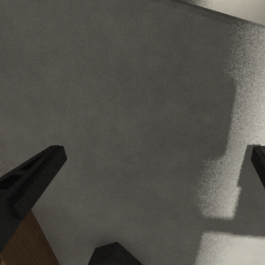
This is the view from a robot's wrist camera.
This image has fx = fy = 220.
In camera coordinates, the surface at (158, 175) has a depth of 0.142 m.
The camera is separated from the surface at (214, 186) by 0.134 m.
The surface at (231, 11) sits 0.777 m from the camera.
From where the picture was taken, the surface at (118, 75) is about 0.115 m away.
